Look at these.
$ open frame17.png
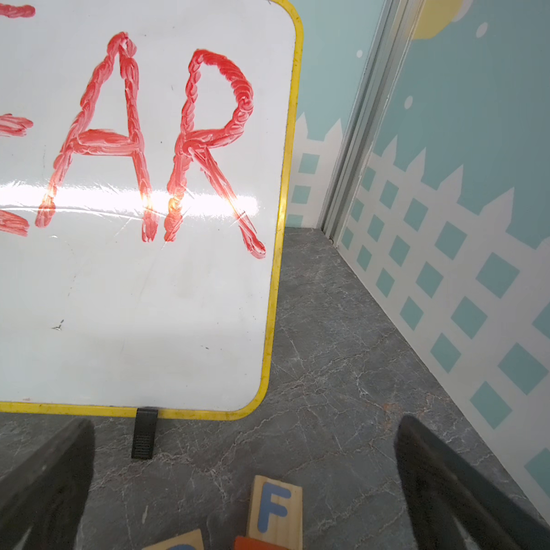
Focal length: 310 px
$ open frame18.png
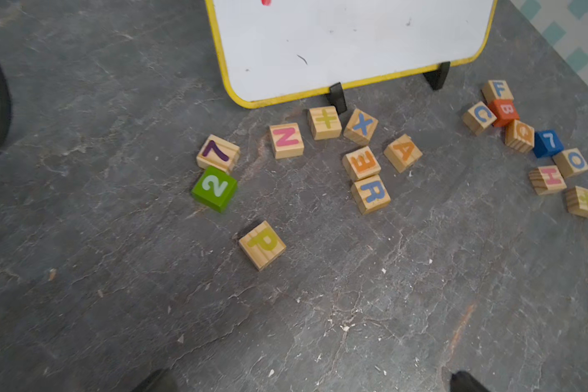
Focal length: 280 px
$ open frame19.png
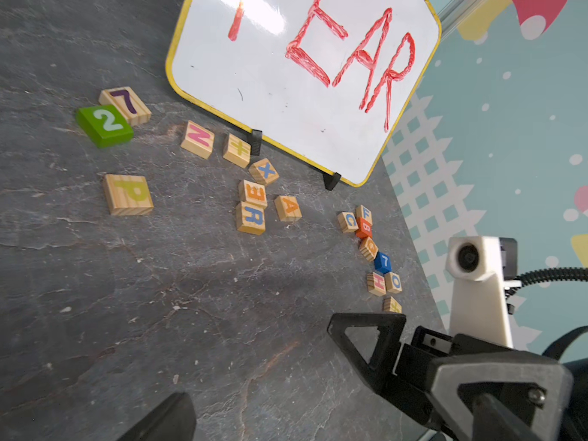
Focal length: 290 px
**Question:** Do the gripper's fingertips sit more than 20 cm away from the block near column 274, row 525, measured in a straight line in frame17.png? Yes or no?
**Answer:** No

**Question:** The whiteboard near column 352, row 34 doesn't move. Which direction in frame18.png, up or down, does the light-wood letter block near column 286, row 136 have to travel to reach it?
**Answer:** Up

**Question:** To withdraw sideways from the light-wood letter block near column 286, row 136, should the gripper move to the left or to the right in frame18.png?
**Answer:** Right

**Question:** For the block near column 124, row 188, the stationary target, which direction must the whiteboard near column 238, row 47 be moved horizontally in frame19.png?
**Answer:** Left

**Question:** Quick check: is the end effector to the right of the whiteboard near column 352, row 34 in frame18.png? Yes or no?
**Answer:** No

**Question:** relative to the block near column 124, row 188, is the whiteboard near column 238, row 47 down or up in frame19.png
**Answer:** Up

